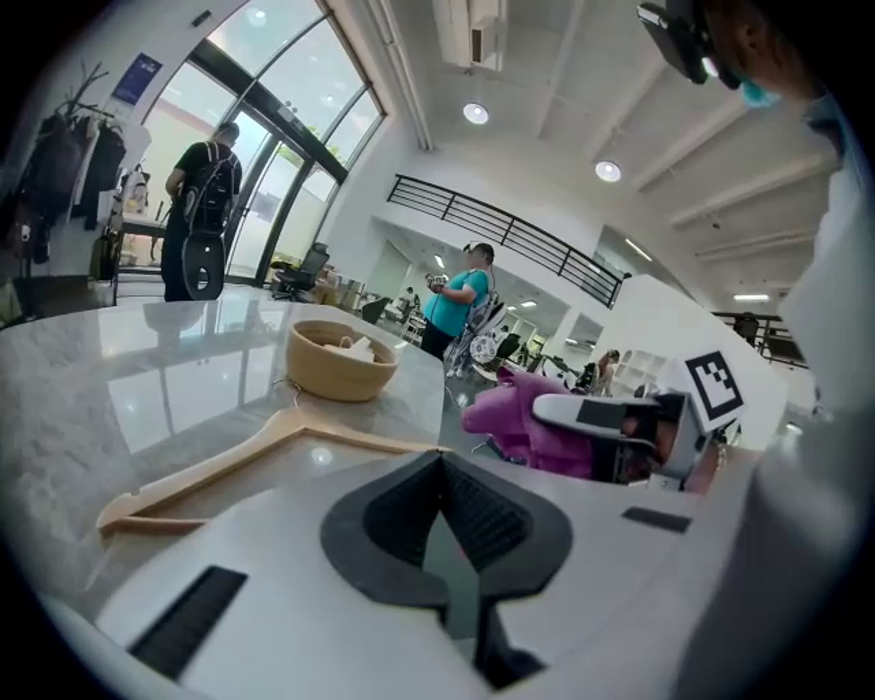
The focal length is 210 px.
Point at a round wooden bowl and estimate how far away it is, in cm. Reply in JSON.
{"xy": [341, 358], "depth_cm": 31.4}
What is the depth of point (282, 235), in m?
2.917
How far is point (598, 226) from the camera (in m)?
3.952
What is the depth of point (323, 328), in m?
0.408
